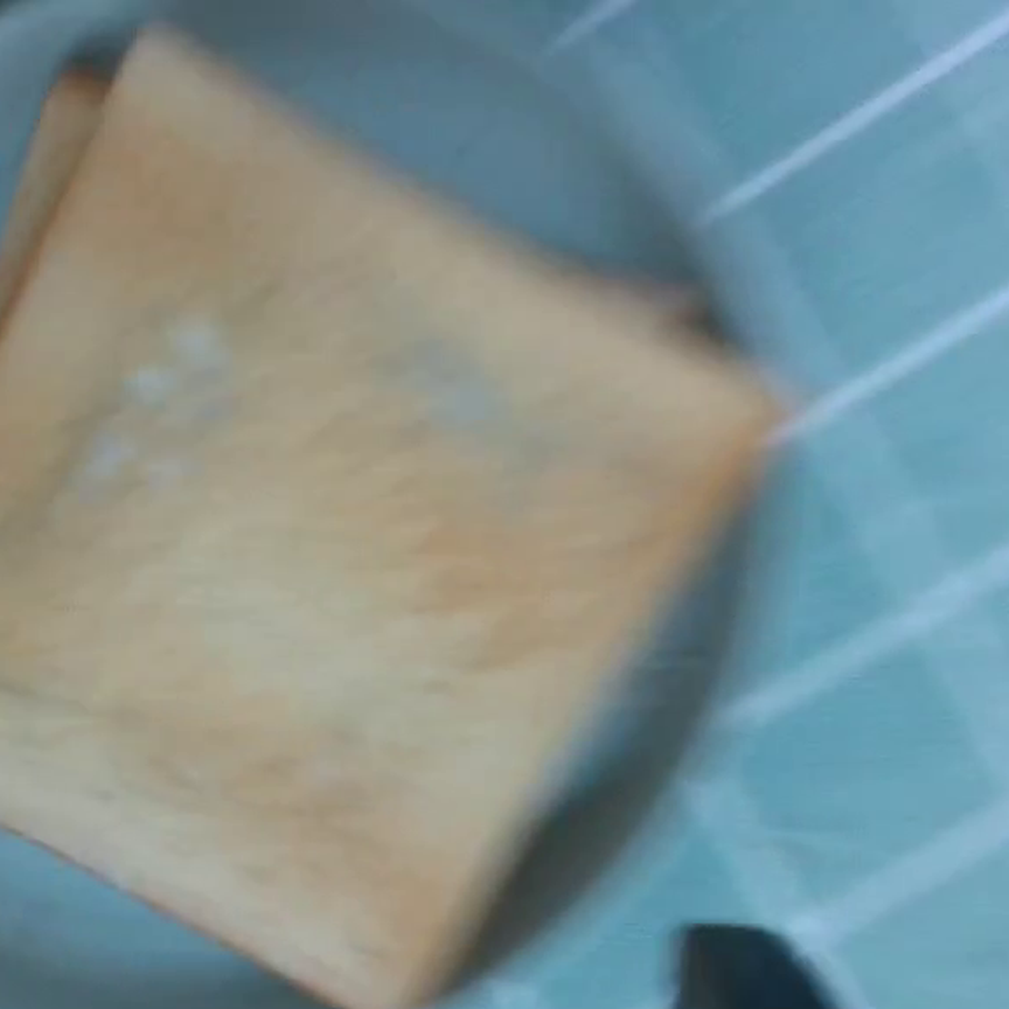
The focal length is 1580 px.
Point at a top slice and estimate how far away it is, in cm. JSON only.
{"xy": [331, 483], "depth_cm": 26.1}
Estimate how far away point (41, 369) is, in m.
0.26
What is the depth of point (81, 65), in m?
0.29
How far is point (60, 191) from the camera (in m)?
0.27
